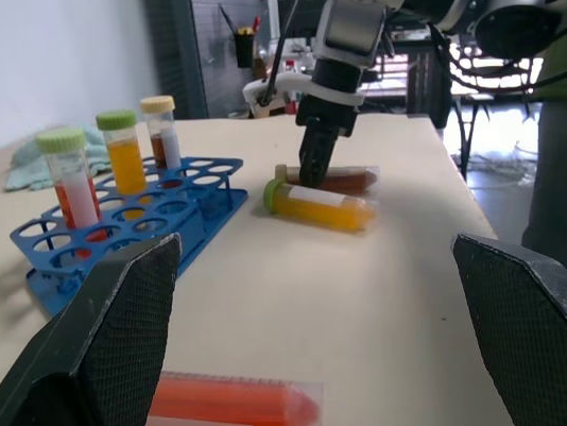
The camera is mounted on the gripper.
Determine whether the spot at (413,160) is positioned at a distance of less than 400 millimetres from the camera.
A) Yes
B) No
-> B) No
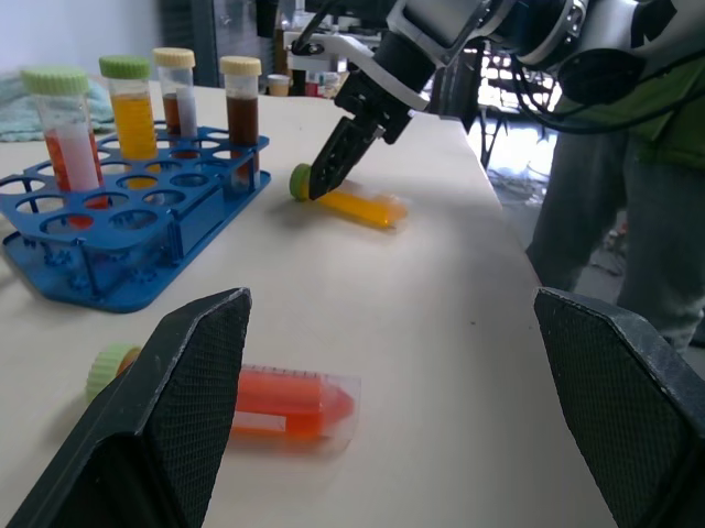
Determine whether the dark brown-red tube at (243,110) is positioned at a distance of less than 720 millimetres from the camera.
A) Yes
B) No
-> A) Yes
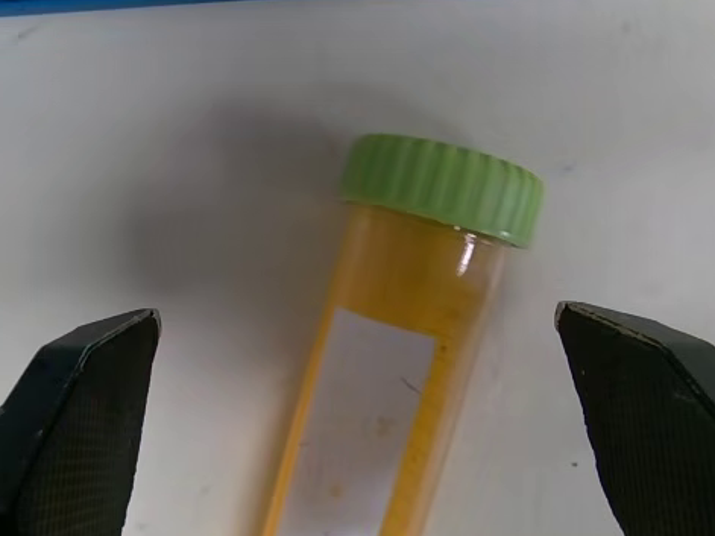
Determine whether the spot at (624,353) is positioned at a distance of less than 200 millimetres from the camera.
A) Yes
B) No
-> A) Yes
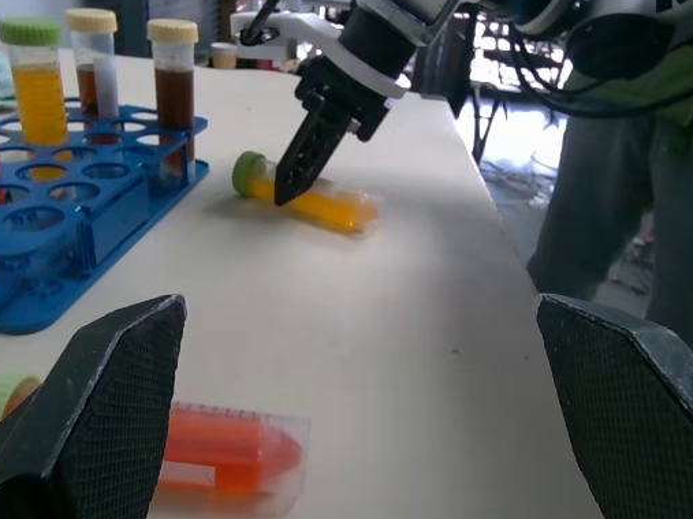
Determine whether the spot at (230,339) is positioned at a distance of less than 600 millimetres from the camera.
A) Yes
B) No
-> A) Yes
